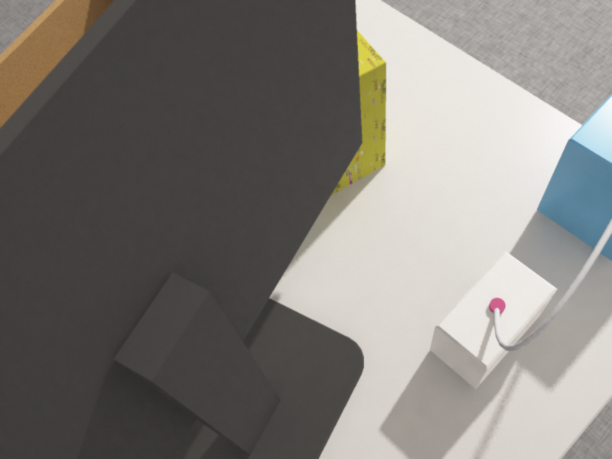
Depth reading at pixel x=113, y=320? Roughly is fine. 0.31 m.
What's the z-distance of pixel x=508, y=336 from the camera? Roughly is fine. 0.51 m.
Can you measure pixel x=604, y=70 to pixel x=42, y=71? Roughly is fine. 1.25 m.
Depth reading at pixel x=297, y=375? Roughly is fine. 0.58 m.
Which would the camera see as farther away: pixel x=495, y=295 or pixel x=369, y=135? Pixel x=369, y=135.
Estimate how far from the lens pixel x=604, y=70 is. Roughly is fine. 1.46 m.
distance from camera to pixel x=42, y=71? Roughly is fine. 0.78 m.
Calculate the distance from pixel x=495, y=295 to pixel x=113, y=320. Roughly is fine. 0.34 m.
